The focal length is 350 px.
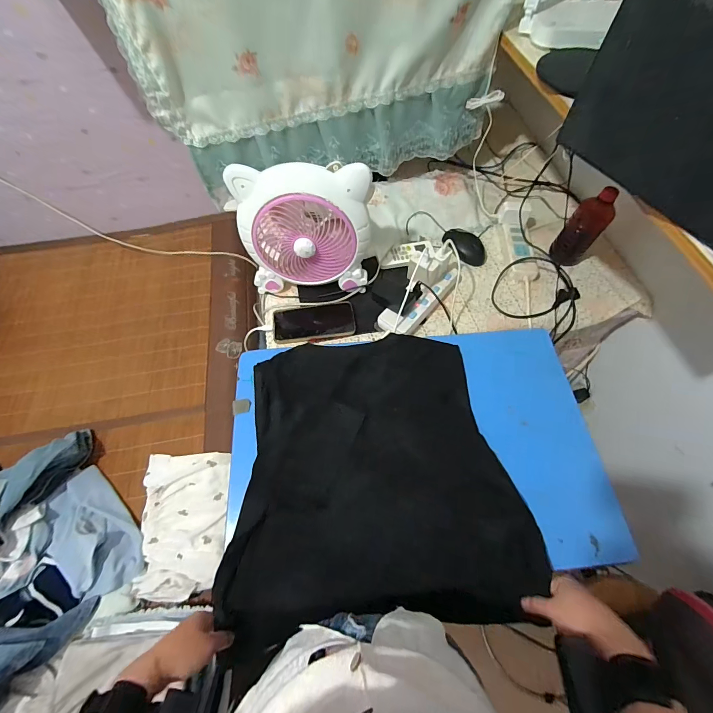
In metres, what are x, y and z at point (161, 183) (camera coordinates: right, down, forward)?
(-0.656, -0.583, 1.164)

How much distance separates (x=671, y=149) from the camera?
0.39m

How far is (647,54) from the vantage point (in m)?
0.36

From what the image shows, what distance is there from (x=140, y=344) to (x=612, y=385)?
4.290 ft

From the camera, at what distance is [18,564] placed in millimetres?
732

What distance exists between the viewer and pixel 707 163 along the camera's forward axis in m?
0.36

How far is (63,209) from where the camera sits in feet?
3.66

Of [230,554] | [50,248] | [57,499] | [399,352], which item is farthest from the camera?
[50,248]

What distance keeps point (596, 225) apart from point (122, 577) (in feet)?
3.95

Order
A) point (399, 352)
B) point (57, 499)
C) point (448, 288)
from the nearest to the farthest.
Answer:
1. point (399, 352)
2. point (448, 288)
3. point (57, 499)

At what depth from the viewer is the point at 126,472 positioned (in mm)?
886

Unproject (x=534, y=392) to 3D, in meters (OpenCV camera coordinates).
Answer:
(0.303, 0.060, 0.593)

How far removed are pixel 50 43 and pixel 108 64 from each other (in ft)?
0.36

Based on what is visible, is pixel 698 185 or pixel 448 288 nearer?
pixel 698 185

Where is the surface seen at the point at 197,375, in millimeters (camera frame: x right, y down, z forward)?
(-460, 54, 1010)

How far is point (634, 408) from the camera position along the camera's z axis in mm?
810

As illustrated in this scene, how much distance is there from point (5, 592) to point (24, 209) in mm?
1226

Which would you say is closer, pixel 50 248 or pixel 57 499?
pixel 57 499

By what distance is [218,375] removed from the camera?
3.265 ft

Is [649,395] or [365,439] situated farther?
[649,395]

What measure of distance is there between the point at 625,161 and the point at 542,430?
394 mm

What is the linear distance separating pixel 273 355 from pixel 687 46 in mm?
643

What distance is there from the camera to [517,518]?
1.682ft
